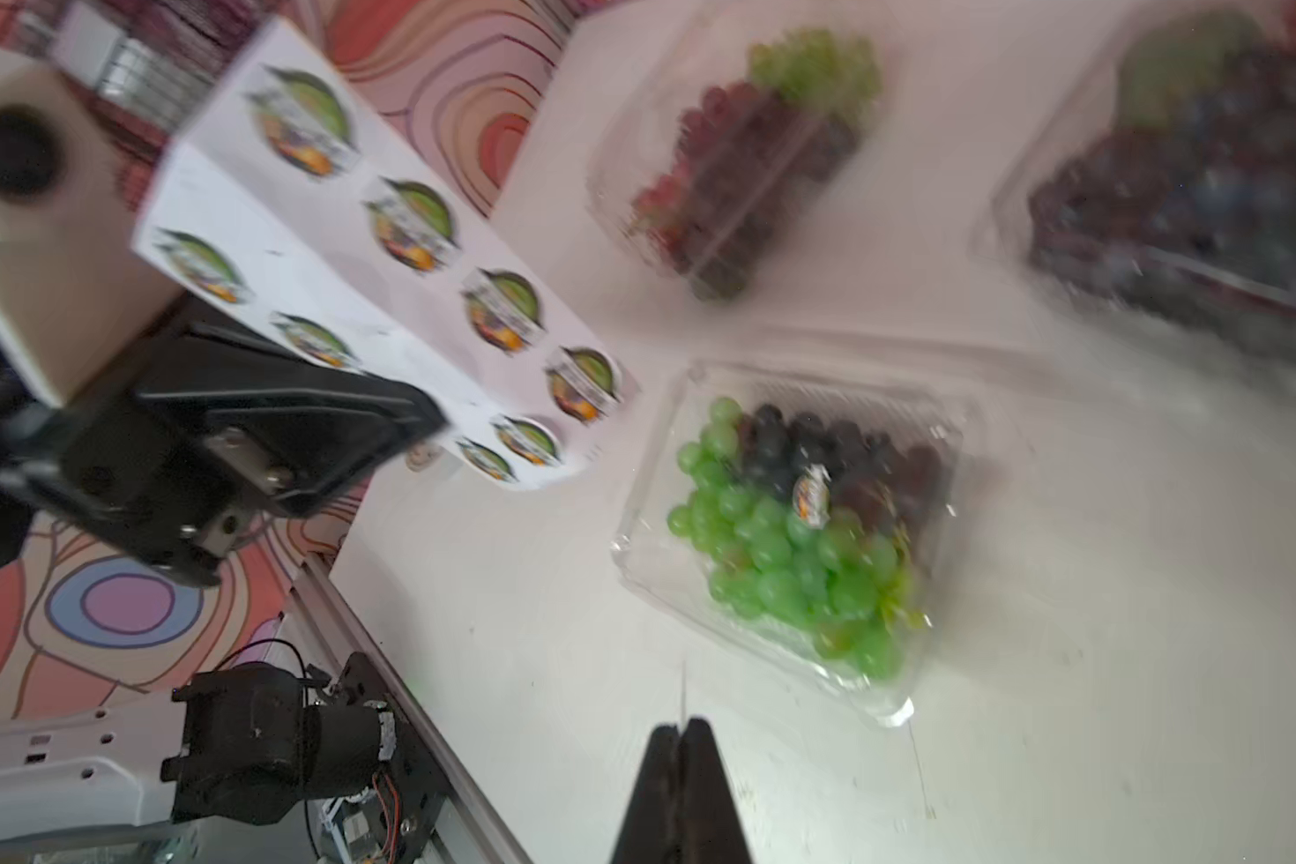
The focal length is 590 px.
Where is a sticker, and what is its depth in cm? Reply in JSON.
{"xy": [501, 301], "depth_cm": 15.8}
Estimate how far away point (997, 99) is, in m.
0.36
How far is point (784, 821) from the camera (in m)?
0.29
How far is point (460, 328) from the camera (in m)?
0.16
